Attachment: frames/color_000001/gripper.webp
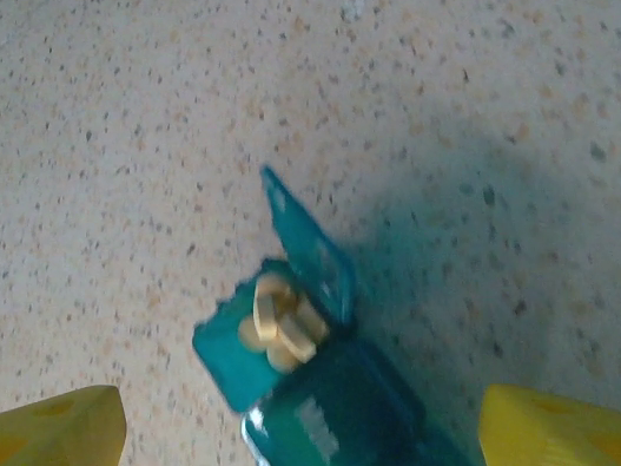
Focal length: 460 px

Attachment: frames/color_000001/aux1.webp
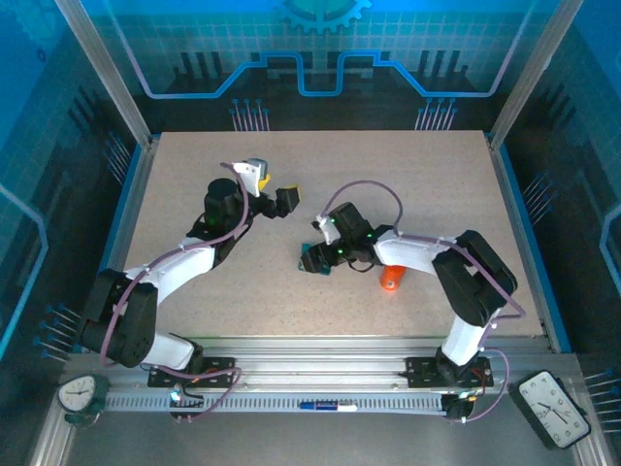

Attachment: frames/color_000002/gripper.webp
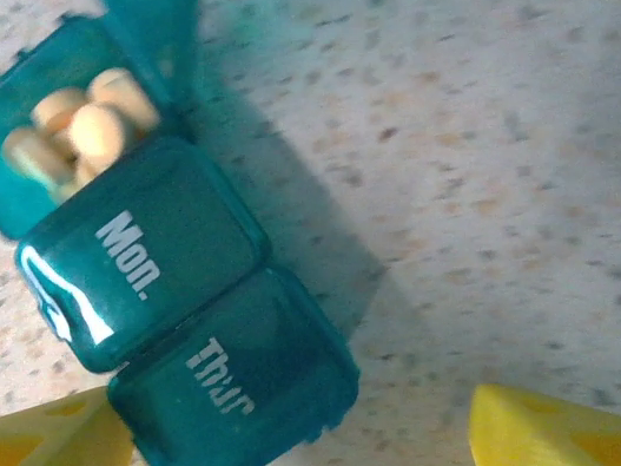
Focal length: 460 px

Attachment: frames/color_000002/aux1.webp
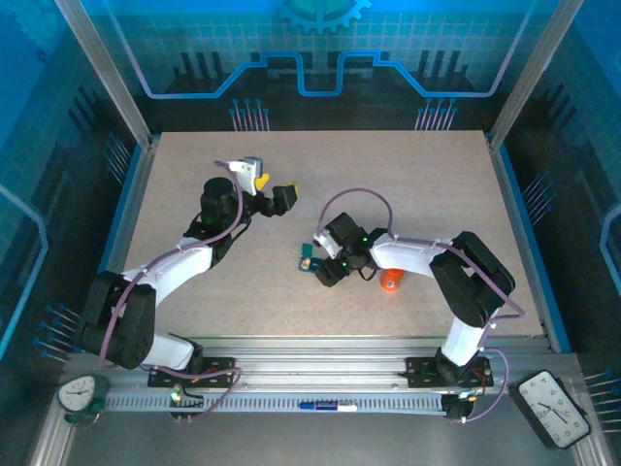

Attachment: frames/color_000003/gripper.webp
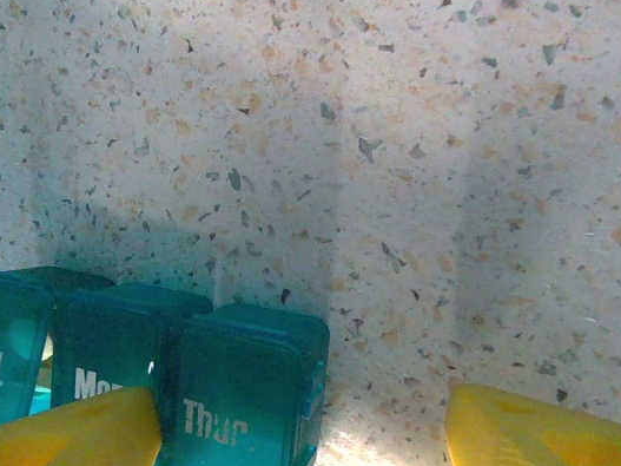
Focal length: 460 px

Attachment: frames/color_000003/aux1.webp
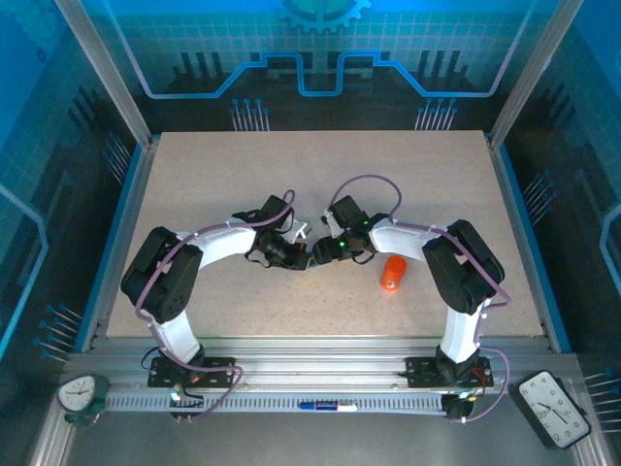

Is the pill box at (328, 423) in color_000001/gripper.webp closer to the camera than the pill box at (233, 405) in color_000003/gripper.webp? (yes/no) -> no
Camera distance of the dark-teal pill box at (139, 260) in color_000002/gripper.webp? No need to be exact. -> 8 centimetres
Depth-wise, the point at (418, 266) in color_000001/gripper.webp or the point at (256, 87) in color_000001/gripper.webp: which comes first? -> the point at (418, 266) in color_000001/gripper.webp
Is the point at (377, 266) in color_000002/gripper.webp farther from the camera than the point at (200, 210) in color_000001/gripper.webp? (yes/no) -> no
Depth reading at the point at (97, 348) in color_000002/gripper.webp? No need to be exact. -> 8 centimetres
